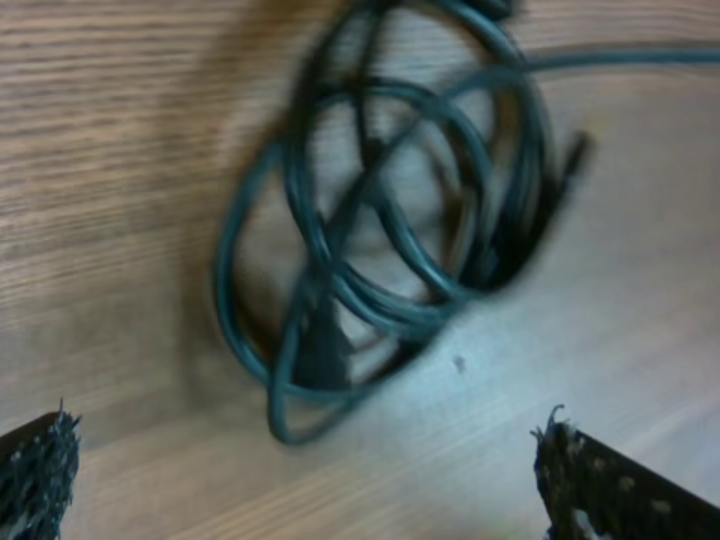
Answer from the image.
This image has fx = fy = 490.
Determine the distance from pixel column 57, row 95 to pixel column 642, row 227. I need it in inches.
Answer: My estimate is 10.7 inches.
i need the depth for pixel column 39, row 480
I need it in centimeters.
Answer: Approximately 7.8 centimeters.
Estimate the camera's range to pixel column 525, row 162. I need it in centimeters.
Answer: Roughly 20.5 centimeters.
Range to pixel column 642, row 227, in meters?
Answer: Its depth is about 0.268 meters.
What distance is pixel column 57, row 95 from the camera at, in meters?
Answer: Around 0.111 meters.
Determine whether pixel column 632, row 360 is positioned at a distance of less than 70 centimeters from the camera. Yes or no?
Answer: Yes.
